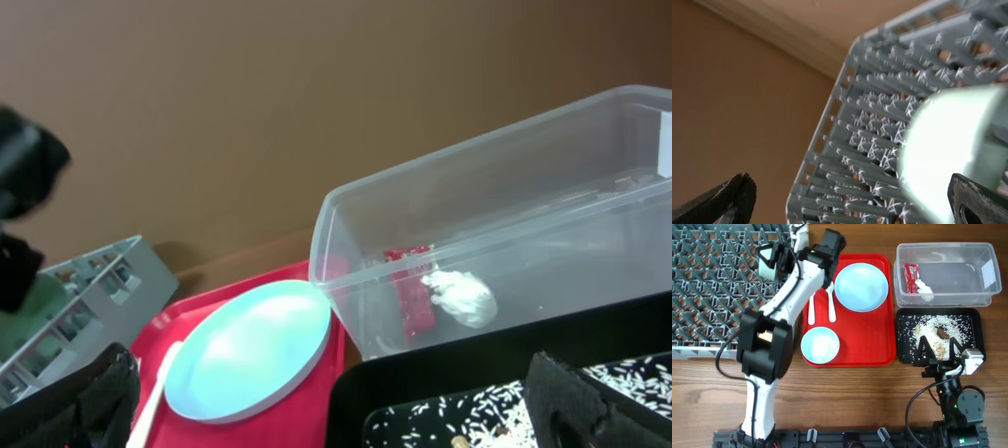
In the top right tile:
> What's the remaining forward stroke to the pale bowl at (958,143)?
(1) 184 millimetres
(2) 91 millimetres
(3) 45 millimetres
3
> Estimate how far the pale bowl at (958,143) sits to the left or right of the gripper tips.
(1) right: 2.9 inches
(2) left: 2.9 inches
1
